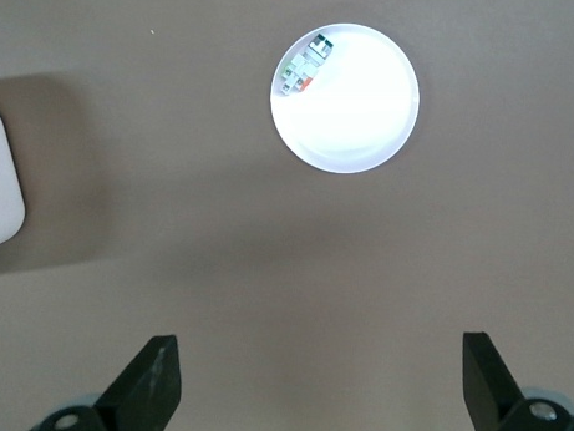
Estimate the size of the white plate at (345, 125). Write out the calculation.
Real size ≈ 18.3 cm
Edge pixels: (292, 150), (396, 46)
Size in the image = sqrt((396 - 292)^2 + (150 - 46)^2) = 147 px
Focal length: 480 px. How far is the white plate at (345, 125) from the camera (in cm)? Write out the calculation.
Distance = focal length * real size / size in the image = 480 * 18.3 / 147 = 59.8 cm
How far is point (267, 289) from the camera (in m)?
0.659
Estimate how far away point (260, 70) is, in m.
0.612
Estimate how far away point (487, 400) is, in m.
0.122
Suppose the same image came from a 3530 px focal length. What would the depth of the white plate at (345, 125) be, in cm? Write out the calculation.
Distance = focal length * real size / size in the image = 3530 * 18.3 / 147 = 439.4 cm
